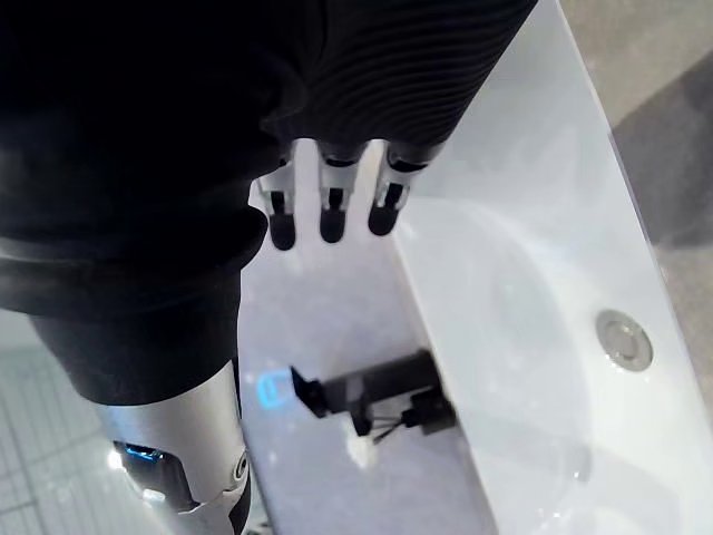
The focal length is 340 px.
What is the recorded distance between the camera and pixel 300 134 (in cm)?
9.0

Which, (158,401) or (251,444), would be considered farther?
(251,444)

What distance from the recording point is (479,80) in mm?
83

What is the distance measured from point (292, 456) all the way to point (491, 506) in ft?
0.957

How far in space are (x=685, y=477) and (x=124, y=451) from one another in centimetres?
32.8

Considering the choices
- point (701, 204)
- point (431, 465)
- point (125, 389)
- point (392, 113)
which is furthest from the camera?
point (431, 465)

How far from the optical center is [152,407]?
66mm

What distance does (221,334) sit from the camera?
0.072 m

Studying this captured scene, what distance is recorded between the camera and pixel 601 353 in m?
0.300

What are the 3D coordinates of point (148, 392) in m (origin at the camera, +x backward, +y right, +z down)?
(-0.065, -0.038, 0.022)

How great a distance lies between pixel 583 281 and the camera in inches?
11.16

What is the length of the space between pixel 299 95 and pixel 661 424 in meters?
0.327

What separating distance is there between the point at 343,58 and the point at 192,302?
0.183 ft

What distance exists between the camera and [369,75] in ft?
0.240

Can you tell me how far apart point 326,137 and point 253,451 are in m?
0.564

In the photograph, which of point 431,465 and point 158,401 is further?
point 431,465

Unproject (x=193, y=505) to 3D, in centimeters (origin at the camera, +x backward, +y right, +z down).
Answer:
(-8.3, -3.8, 5.6)

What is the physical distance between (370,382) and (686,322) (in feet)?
1.216

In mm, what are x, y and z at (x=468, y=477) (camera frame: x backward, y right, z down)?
(-501, 182, 295)

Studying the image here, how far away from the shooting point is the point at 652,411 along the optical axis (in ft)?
0.812

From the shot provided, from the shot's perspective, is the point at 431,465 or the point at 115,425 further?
the point at 431,465

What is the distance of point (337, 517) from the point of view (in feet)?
1.707

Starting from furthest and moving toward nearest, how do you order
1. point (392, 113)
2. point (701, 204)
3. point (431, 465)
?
1. point (431, 465)
2. point (701, 204)
3. point (392, 113)
